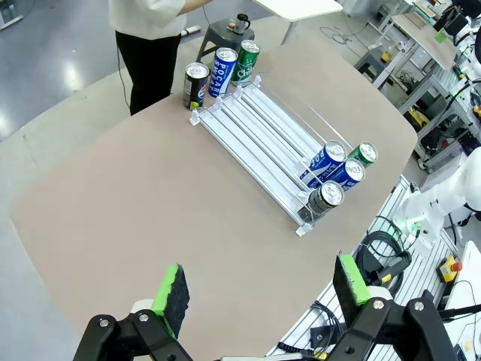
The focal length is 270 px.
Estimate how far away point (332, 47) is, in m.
2.518
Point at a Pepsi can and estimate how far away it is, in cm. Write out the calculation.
Pixel: (333, 153)
Edges: (315, 156), (331, 171)
Size in pixels = √((331 - 315)² + (171 - 156)²) = 22 px
Actual size ≈ 4.7 cm
Depth = focal length · actual size / size in pixels = 270 · 4.7 / 22 = 57.7 cm
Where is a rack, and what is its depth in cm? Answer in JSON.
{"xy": [261, 131], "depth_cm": 67.6}
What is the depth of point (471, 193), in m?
0.587
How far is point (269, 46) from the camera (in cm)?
227.9
